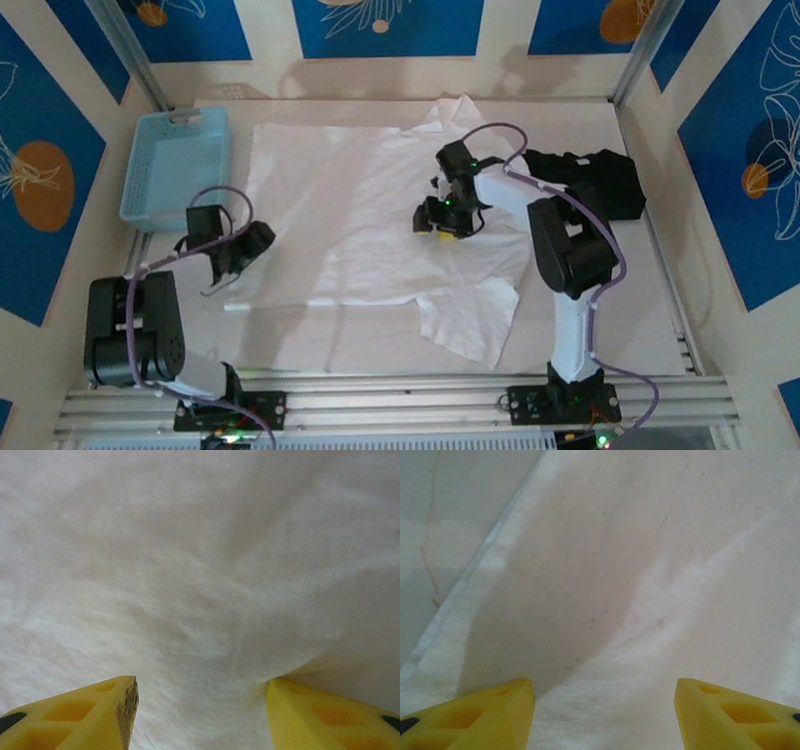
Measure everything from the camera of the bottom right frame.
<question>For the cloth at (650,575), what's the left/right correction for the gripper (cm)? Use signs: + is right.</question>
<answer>2.4</answer>
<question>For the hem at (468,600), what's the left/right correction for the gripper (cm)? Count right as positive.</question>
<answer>-4.7</answer>
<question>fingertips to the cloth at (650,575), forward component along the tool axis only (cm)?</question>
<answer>5.2</answer>
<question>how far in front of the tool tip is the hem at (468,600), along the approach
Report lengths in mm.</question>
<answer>6</answer>
